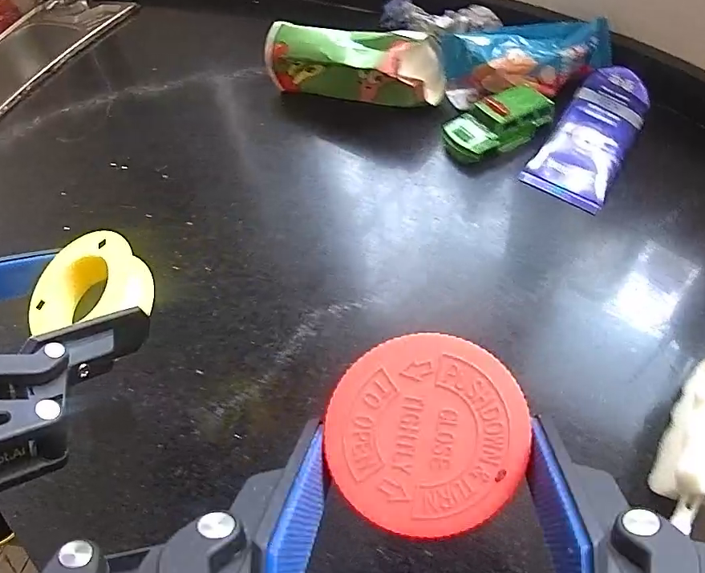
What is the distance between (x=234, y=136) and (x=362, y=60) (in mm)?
113

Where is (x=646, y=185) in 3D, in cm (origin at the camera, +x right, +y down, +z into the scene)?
(19.0, -6.9, 27.7)

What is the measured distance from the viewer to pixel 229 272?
0.287 m

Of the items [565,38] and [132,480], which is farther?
[565,38]

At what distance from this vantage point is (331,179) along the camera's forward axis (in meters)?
0.316

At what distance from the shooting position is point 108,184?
357 millimetres

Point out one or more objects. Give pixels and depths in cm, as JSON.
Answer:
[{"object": "red cap", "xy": [427, 445], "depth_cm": 11.0}]

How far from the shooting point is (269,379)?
24.6cm

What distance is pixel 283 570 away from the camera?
73 millimetres

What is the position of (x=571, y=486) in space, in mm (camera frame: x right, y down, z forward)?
(39, 37, 79)

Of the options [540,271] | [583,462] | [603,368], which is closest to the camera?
[583,462]

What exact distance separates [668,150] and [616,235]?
0.103 meters

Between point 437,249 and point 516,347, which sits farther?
point 437,249

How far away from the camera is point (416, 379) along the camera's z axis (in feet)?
0.380

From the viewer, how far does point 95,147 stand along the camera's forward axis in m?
0.393

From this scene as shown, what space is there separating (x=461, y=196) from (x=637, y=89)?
6.78 inches

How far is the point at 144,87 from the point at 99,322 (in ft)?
1.202

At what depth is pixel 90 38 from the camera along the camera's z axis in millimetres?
554
